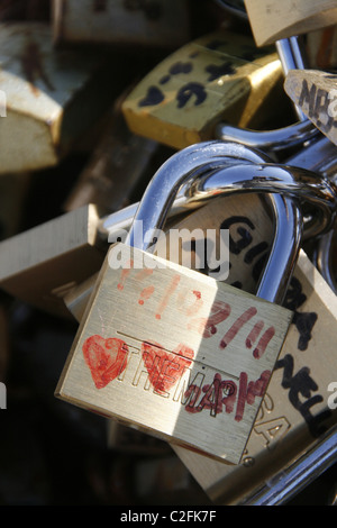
Edge to edge, the brass padlock near (184, 356) spans 4 cm.
Based on the photo, the length of the brass padlock near (184, 356) is estimated at 7 cm.
The brass padlock near (184, 356) and the padlock shackle near (181, 176) are 4 cm apart.
The true length of the padlock shackle near (181, 176), not its pixel size, is 4 cm.
